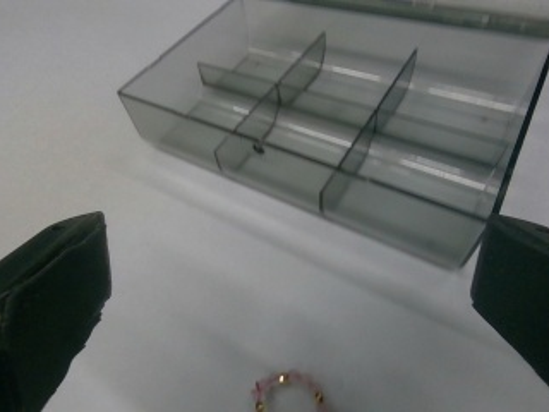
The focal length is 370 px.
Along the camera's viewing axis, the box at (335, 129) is 0.217 meters out.
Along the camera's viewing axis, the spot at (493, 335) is 0.145 meters out.
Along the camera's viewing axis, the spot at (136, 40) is 0.315 meters out.
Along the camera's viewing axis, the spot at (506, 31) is 0.191 meters out.
